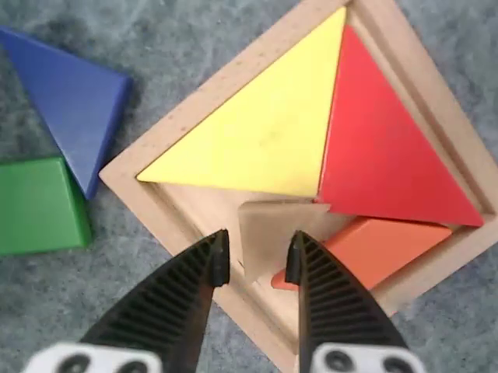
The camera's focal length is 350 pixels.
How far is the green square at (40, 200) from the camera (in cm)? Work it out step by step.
Real size: about 3.6 cm
Opposite edges: (36, 159), (46, 251)
Size in pixels = sqrt((46 - 36)^2 + (251 - 159)^2) = 93 px
Depth = focal length * real size / size in pixels = 350 * 3.6 / 93 = 13.5 cm
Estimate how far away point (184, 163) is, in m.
0.14
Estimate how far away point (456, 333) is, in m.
0.17
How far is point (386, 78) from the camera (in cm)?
13.1
